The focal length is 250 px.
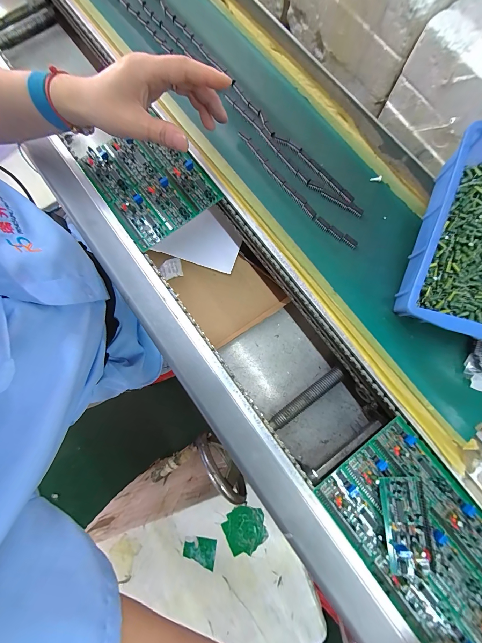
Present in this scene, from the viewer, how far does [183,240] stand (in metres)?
0.421

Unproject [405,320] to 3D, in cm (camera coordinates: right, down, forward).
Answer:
(19.1, -0.1, 29.4)

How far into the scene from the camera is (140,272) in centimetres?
30.6

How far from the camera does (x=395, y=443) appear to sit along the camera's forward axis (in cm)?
27.5

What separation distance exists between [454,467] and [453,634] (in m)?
0.152

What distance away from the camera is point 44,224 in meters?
0.260

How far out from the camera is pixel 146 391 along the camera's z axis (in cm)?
95.0

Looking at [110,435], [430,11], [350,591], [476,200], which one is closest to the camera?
[350,591]

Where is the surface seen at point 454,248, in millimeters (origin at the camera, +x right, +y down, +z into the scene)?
(227, -77, 269)

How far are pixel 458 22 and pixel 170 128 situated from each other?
378mm

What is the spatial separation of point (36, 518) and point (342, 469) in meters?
0.280

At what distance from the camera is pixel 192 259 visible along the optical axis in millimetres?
415

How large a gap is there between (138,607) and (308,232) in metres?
0.435

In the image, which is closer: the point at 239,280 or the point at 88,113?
the point at 88,113

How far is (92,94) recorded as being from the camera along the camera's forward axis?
0.242 meters

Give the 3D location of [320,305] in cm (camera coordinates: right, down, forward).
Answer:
(9.4, -1.9, 29.9)

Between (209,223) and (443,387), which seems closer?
(443,387)

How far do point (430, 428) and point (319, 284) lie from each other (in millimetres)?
193

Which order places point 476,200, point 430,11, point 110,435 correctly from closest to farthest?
point 476,200, point 430,11, point 110,435

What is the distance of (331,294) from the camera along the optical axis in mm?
292

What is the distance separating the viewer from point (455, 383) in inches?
11.05

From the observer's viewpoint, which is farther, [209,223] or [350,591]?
[209,223]

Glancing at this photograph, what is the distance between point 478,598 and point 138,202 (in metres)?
0.569
